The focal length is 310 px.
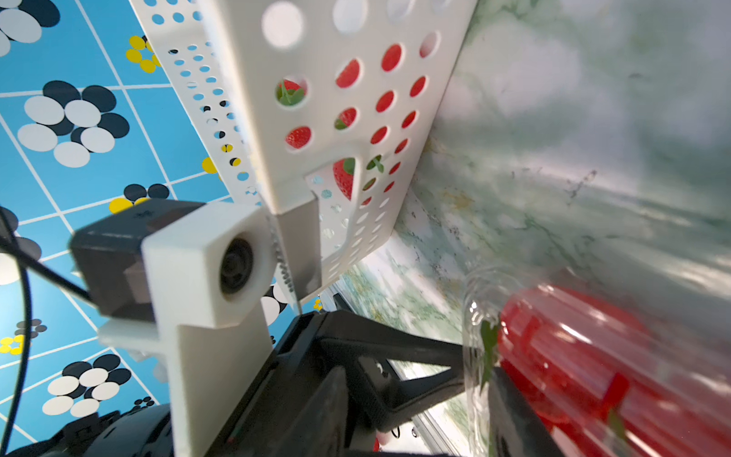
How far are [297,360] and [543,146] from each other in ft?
0.427

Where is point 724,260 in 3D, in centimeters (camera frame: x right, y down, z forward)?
(8.1, 0.7, 5.8)

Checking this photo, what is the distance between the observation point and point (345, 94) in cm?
8.5

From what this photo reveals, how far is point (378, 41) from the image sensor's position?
0.078 meters

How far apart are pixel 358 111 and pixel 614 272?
9.0 centimetres

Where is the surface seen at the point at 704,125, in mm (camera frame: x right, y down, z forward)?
(71, -20, 54)

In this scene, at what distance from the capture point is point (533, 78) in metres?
0.082

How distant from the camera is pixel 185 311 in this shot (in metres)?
0.090

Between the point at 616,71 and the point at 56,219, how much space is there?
0.691 metres

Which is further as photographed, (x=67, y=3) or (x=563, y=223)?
(x=67, y=3)

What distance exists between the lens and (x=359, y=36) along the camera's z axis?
73mm

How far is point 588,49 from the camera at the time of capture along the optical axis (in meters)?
0.067

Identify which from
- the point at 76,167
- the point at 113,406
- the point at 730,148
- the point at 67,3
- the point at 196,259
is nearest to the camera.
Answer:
the point at 730,148

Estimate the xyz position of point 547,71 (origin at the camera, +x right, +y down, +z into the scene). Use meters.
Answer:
(0.051, -0.041, 0.078)

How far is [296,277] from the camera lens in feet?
0.432

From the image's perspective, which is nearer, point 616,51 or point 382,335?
point 616,51

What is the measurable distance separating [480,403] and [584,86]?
11.2 centimetres

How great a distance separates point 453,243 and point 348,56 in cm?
10.6

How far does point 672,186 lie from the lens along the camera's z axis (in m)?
0.062

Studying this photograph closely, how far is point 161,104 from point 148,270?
54.7 cm

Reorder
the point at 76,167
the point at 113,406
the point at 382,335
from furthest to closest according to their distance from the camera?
the point at 113,406, the point at 76,167, the point at 382,335

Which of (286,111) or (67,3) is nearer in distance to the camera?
(286,111)

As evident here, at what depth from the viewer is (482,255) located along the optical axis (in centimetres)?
13.6
